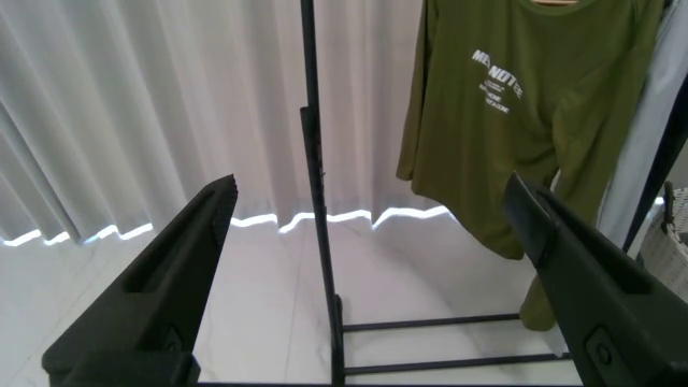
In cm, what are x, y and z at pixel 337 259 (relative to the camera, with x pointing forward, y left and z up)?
(136.7, 1.8, -25.0)

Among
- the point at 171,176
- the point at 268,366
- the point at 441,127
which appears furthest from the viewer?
the point at 171,176

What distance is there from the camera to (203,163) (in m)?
1.435

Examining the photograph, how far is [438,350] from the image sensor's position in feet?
3.343

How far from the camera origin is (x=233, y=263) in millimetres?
1363

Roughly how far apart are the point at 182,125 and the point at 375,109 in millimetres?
740

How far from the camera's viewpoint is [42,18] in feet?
3.607

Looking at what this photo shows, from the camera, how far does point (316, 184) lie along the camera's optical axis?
702mm

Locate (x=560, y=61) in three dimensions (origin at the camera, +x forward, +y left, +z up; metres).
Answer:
(0.517, -0.327, 0.200)

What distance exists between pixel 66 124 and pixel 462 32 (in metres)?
1.399

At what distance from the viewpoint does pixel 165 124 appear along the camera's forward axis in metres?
1.298

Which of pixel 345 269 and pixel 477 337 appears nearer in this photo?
pixel 477 337

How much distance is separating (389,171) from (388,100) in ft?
0.984

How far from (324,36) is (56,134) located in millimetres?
1071

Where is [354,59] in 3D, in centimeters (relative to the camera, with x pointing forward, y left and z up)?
(124.3, -4.5, 48.4)

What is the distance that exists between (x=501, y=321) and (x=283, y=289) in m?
0.731

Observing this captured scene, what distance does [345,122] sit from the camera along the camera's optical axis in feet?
4.500

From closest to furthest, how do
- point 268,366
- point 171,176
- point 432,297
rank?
point 268,366
point 432,297
point 171,176

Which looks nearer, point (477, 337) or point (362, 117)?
point (477, 337)

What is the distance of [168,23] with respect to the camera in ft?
3.733

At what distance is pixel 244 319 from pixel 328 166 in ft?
2.212

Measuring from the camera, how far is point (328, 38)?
3.949 ft
